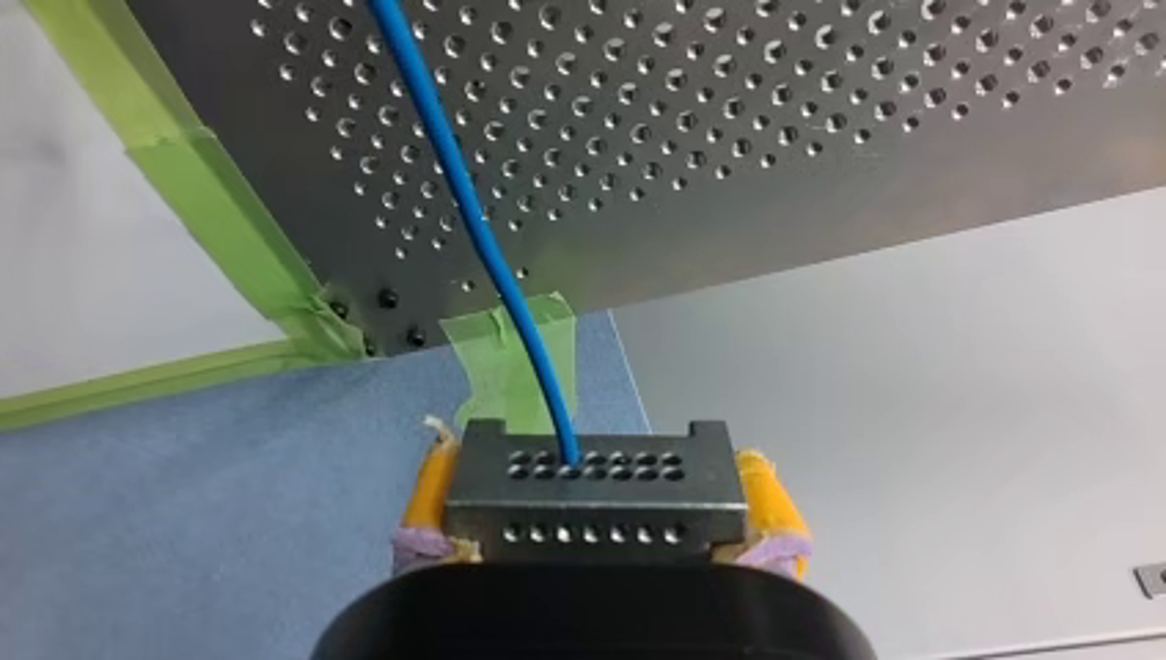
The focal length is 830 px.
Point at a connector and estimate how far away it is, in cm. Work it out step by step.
Position in the image: (592, 496)
Edges: (452, 489), (743, 492)
Apparent size = sqrt((743 - 452)^2 + (492 - 489)^2) = 291 px
Actual size: about 4.0 cm
Depth = focal length * actual size / apparent size = 830 * 4.0 / 291 = 11.4 cm
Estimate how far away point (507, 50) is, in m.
0.332
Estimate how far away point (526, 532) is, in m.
0.112
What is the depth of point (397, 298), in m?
0.432
